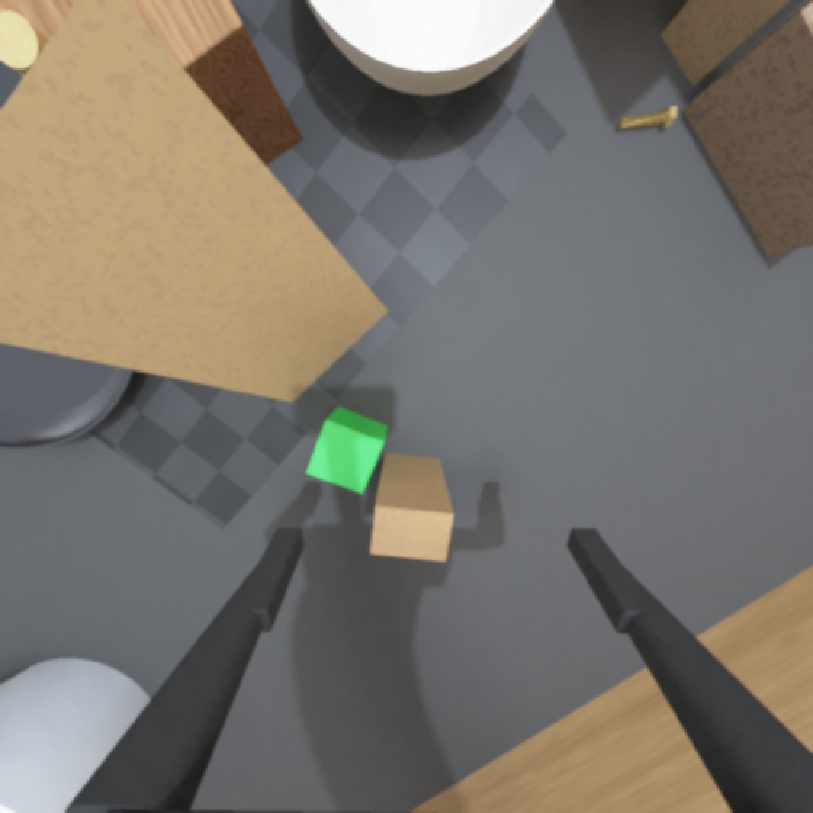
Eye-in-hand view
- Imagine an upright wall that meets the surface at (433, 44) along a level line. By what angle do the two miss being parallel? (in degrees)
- 90°.
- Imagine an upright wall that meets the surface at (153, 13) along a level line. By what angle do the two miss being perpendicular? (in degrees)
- 0°.
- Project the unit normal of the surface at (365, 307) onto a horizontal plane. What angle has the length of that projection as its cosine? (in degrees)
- 26°.
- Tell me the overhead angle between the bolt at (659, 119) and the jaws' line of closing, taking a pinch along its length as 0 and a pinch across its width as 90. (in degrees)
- 7°.
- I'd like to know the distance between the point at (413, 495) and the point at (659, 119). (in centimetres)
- 23.9 centimetres.
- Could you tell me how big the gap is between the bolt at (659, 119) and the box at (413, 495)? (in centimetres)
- 21.3 centimetres.
